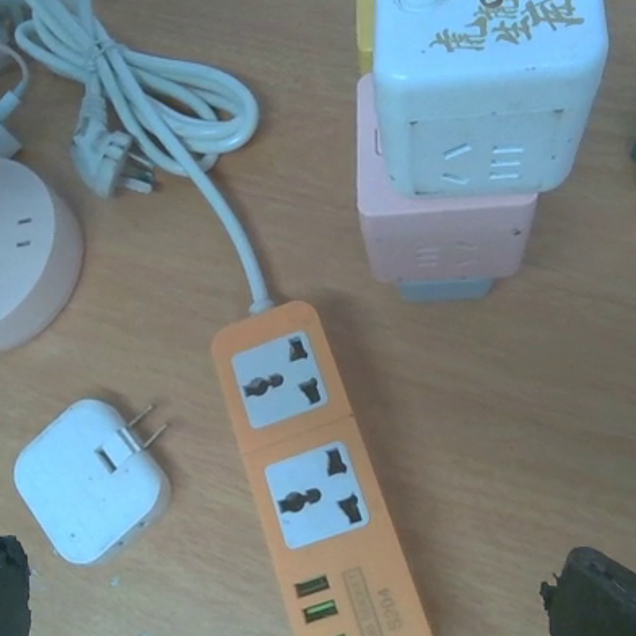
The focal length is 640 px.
Operator: With respect to the white square plug, is the orange power strip on the right or the left as seen in the photo?
Robot: Right.
Operator: width of the white square plug more than 20 centimetres?
Robot: No.
